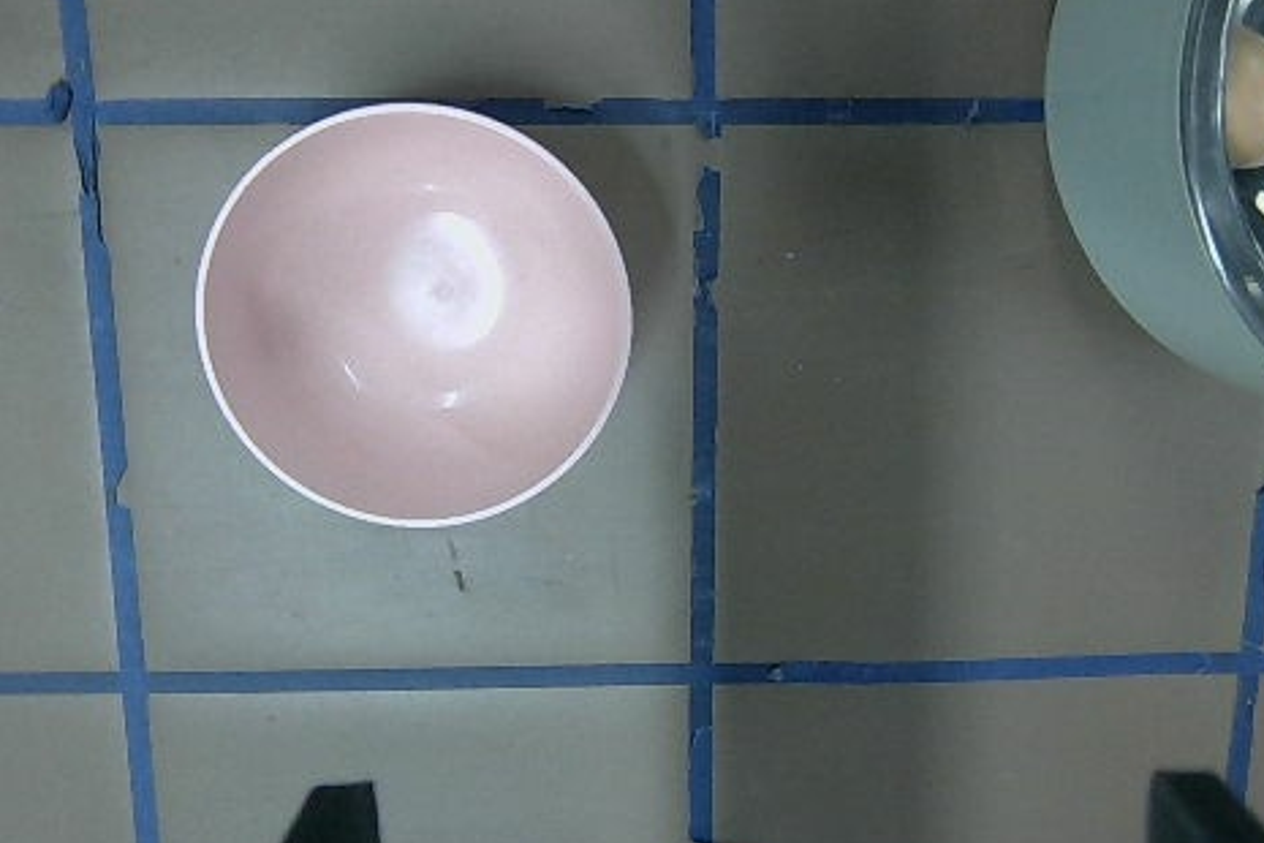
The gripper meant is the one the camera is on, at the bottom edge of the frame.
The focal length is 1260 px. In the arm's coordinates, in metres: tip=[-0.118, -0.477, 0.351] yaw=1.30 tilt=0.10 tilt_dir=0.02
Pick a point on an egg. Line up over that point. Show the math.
Egg: at (1262, 96)
Going straight down, the gripper lands at: (660, 322)
Gap right in the picture ≈ 0.205 m
Gap up in the picture ≈ 0.088 m
Picture right, in the arm's axes = (cos(yaw), sin(yaw)) = (cos(1.30), sin(1.30)) = (0.267, 0.964)
Picture up, in the arm's axes = (-sin(yaw), cos(yaw)) = (-0.964, 0.267)
Move = gap right × picture right + gap up × picture up = 0.205 × (0.267, 0.964) + 0.088 × (-0.964, 0.267) = (-0.030, 0.221) m
Target = tip + move = (-0.118, -0.477) + (-0.030, 0.221) = (-0.148, -0.256) m
Distance to move = √((-0.030)² + 0.221²) = 0.223 m
Lined up to begin with (within 0.02 m)? 0.223 ≥ 0.02, so no
